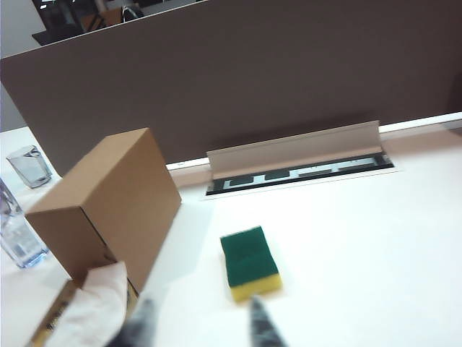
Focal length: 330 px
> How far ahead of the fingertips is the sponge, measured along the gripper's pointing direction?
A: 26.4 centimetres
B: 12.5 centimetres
A
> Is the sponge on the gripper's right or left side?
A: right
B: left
A
